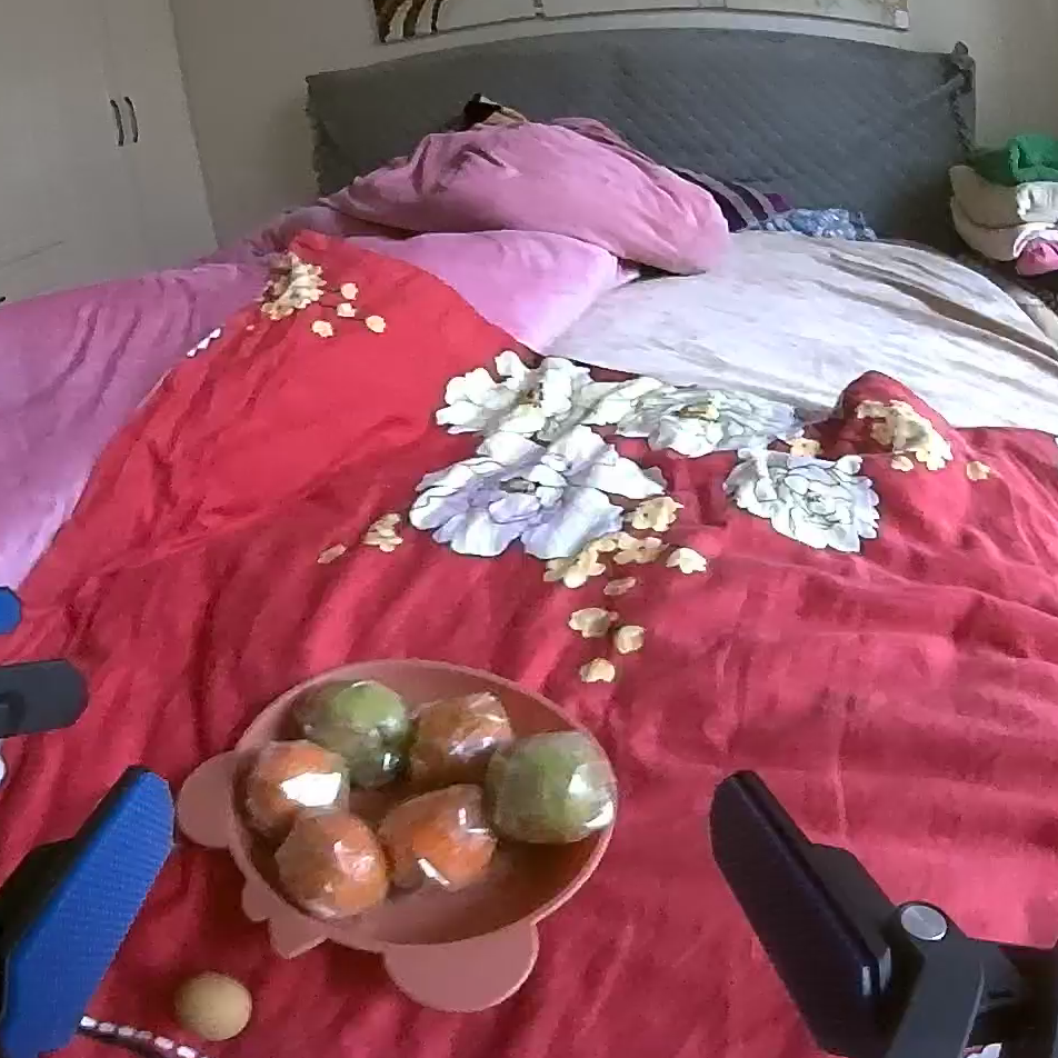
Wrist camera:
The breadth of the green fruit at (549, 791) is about 1.7 inches.
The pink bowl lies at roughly 7.6 inches from the camera.
